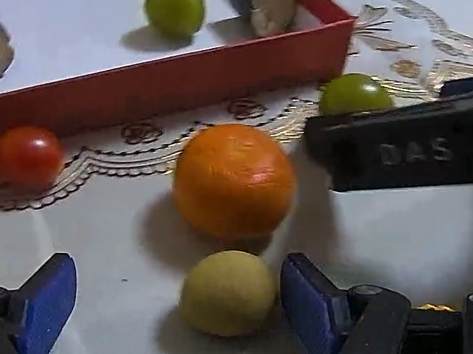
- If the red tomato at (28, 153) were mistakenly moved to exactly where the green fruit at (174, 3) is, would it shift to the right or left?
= right
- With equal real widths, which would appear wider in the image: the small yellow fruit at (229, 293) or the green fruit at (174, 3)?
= the small yellow fruit
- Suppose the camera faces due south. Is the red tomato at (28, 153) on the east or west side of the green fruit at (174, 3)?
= east
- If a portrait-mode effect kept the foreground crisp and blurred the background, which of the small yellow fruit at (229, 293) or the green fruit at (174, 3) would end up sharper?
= the small yellow fruit
